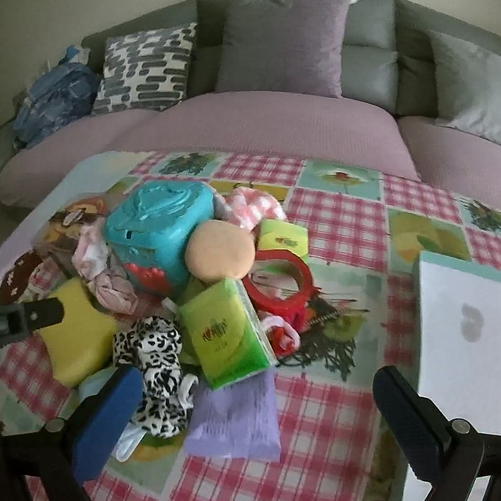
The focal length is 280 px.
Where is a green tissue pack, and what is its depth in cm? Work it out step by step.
Position in the image: (226, 331)
Edge pixels: (205, 289), (244, 378)
Size in pixels = √((244 − 205)² + (378 − 289)²) = 97 px
Physical size ≈ 6.3 cm
Depth = focal length × physical size ÷ size in pixels = 280 × 6.3 ÷ 97 = 18.2 cm
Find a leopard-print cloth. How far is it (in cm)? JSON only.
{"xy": [153, 363], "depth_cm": 16.3}
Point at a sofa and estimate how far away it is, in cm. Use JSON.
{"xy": [277, 114], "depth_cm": 57.3}
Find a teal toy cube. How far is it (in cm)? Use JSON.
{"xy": [160, 233], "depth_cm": 18.6}
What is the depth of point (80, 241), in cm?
21.0
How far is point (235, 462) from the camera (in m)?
0.16
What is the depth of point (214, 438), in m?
0.16
